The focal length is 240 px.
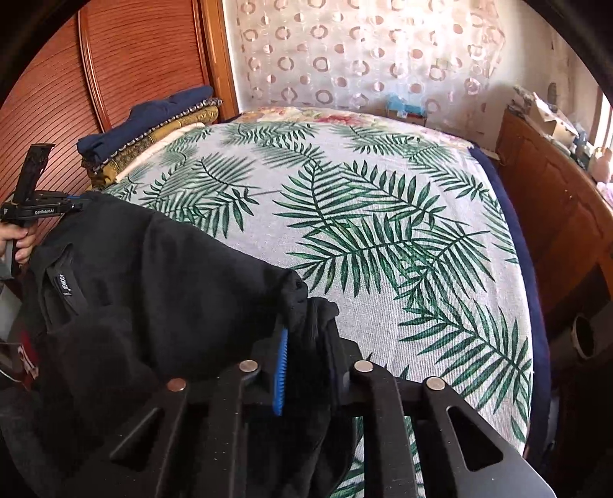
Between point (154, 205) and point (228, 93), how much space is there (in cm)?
228.9

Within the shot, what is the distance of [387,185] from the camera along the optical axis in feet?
0.669

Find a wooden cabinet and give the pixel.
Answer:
[556, 199]

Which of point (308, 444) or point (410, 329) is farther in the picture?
point (410, 329)

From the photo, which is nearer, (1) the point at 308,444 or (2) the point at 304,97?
(1) the point at 308,444

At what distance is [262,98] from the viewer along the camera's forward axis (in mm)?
1855

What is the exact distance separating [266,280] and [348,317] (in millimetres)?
48

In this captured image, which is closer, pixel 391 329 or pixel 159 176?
pixel 391 329

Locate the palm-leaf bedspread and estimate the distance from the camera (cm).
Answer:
(383, 215), 17.8 cm

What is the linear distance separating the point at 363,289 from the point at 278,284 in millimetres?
49

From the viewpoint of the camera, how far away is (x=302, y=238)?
0.546 ft

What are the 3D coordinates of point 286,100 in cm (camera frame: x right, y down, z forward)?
(-18.4, -145.5, 180.9)

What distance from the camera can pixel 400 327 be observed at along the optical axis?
0.120 metres

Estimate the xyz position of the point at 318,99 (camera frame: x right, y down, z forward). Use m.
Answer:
(0.099, -1.383, 1.718)

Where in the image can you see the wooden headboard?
(127,65)

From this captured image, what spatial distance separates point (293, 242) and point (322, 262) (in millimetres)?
26

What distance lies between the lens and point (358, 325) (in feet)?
0.405

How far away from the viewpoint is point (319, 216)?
18.0 centimetres

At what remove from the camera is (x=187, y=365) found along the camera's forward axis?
10.1 cm

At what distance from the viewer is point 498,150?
1.321 metres
